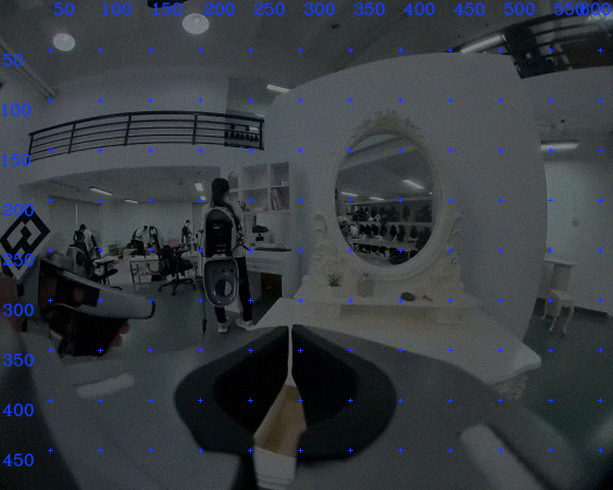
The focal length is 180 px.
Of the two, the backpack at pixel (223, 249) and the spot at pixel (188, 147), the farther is the spot at pixel (188, 147).
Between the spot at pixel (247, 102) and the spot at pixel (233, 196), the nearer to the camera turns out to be the spot at pixel (233, 196).
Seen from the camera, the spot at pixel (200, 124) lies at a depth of 10 feet.
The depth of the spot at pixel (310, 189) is 7 feet.
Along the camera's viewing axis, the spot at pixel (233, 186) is 8 feet out.
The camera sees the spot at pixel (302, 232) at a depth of 8 feet.
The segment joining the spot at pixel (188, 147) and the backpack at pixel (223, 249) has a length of 10 feet.
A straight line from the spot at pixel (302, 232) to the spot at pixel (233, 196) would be 4 feet long.
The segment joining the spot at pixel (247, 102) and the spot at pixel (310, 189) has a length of 12 feet.
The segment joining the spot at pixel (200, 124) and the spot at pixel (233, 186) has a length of 8 feet.
